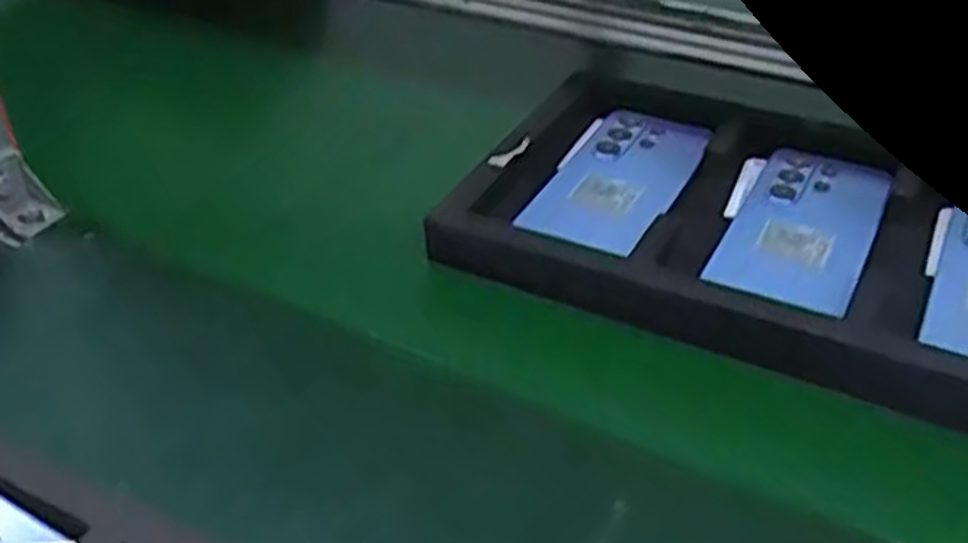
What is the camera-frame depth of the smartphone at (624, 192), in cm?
59.6
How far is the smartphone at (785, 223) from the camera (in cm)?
55.7
